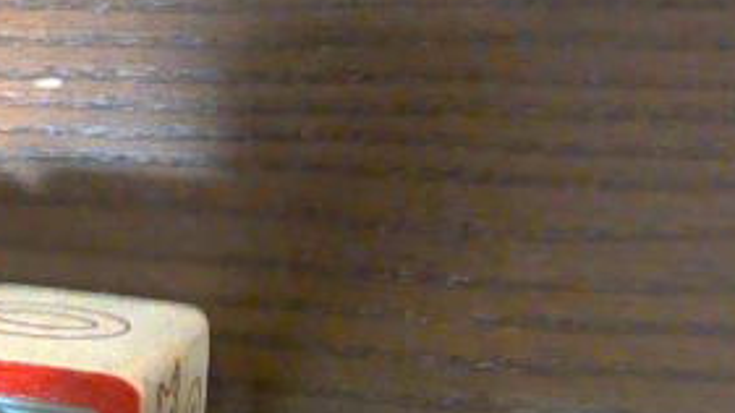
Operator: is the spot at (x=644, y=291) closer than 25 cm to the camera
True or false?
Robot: true
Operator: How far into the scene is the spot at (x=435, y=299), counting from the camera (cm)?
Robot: 10.0
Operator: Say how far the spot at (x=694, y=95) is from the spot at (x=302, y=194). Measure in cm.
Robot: 4.3
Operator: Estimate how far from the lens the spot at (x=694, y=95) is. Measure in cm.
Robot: 9.7
